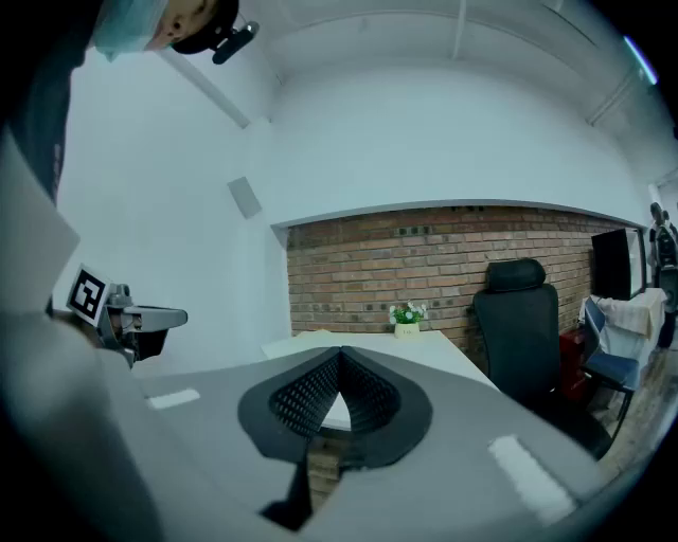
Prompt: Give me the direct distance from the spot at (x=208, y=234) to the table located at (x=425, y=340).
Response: I'd say 115.5 centimeters.

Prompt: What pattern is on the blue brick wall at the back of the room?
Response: The brick wall is not blue; it is reddish-brown, with rows of bricks separated by visible mortar lines.

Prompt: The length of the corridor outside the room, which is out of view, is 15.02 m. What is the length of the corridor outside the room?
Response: The corridor outside the room is 15.02 m long.

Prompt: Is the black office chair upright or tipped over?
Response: Upright

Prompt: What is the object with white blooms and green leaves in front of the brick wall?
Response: A potted plant

